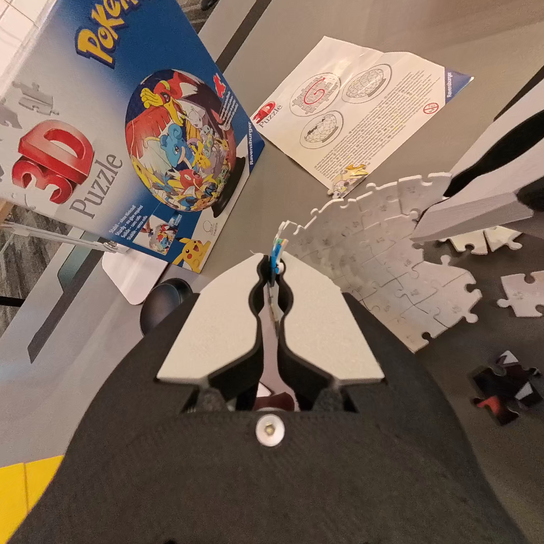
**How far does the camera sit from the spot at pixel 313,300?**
Seen from the camera, the spot at pixel 313,300 lies at a depth of 3.5 in.

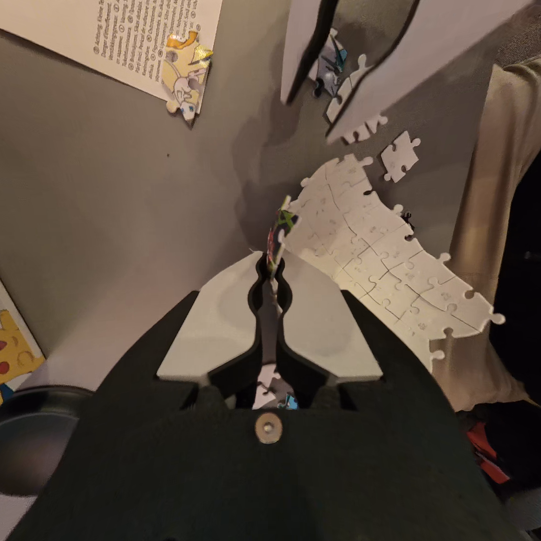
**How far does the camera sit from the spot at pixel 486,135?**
Seen from the camera, the spot at pixel 486,135 lies at a depth of 8.9 in.

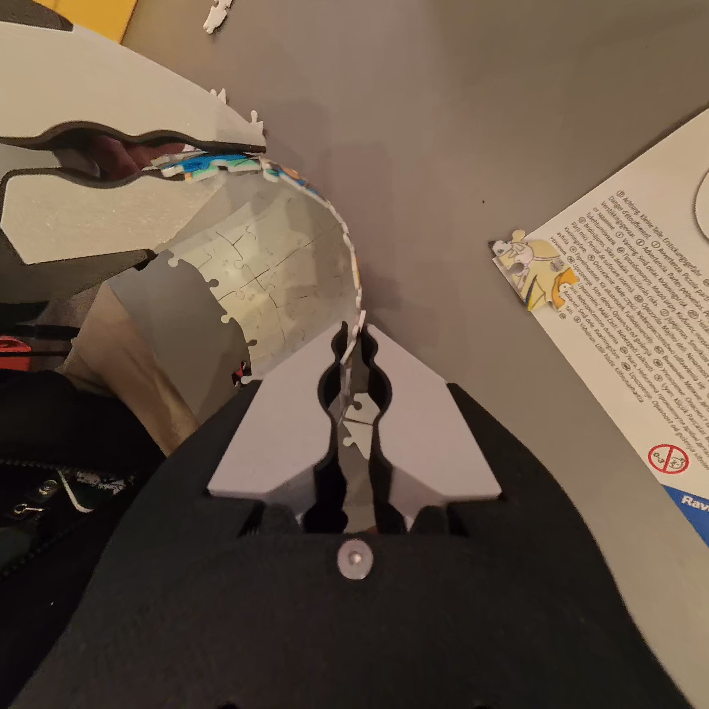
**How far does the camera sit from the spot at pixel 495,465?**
Seen from the camera, the spot at pixel 495,465 lies at a depth of 2.7 in.

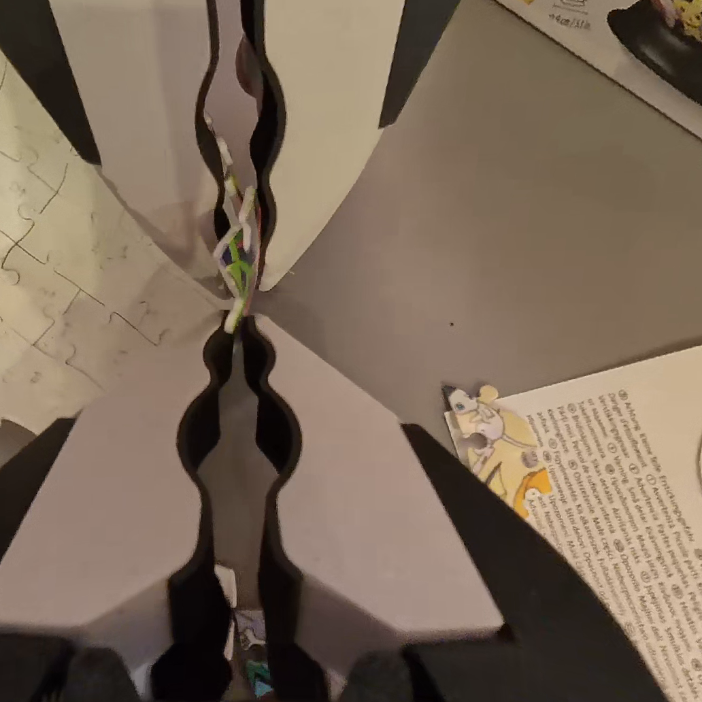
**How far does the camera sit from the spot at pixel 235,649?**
Seen from the camera, the spot at pixel 235,649 lies at a depth of 6.4 in.

